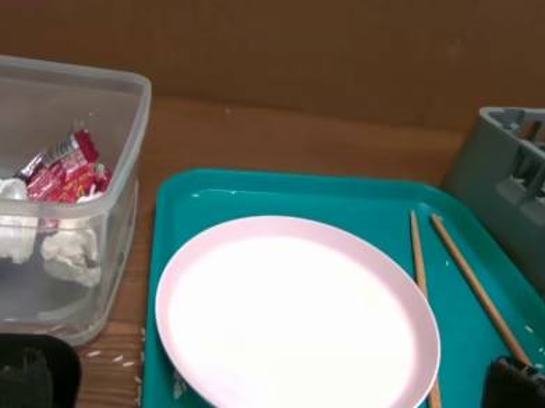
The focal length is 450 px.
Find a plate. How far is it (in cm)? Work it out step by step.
Pixel: (297, 325)
Edge pixels: (167, 264), (425, 393)
Size in the image = √((425 - 167)² + (393 - 264)²) = 288 px
Physical size ≈ 18.1 cm
Distance from the camera = focal length × physical size / size in the image = 450 × 18.1 / 288 = 28.3 cm
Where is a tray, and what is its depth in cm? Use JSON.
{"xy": [206, 197], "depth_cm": 41.6}
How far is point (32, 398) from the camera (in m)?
0.09
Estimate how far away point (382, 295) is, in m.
0.34
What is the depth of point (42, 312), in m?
0.27
